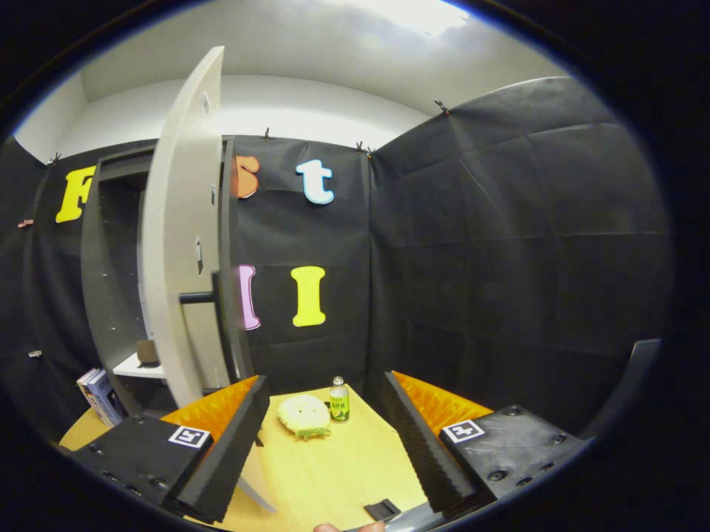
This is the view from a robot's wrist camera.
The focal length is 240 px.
the spot at pixel (301, 259) z distance from camera:
107.0 cm
the small green bottle @ (339, 401) depth value:
64.0 cm
the white shelf @ (134, 367) observed depth:
34.8 cm
the spot at pixel (276, 303) distance from lens:
101.1 cm
farthest of the spot at pixel (344, 224) and the pale yellow fluffy shoe @ (305, 416):
The spot at pixel (344, 224)
Euclidean the pale yellow fluffy shoe @ (305, 416)–the white shelf @ (134, 367):
51.5 cm
camera depth of the spot at pixel (498, 196):
66.6 cm
the spot at pixel (251, 236) depth estimate:
96.3 cm
